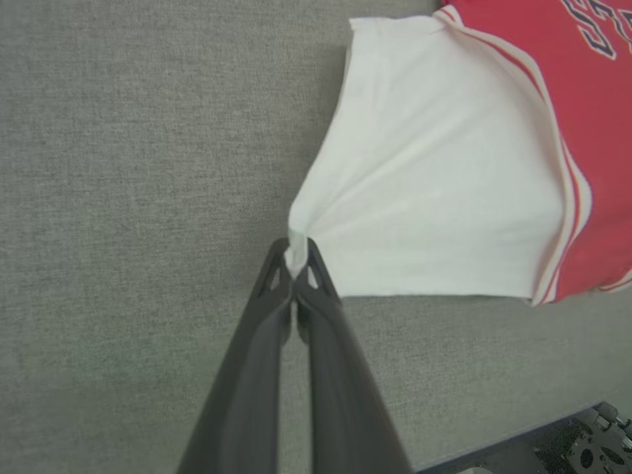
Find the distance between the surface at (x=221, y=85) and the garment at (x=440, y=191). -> Looks like 11.2 cm.
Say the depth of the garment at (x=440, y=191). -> Estimated at 15.5 cm.
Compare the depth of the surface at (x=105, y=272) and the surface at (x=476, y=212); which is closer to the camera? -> Looks like the surface at (x=105, y=272).
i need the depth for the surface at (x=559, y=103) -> Close to 18.3 cm.
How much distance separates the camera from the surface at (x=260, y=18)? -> About 14.8 cm.
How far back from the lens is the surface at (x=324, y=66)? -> 15.7 cm from the camera.
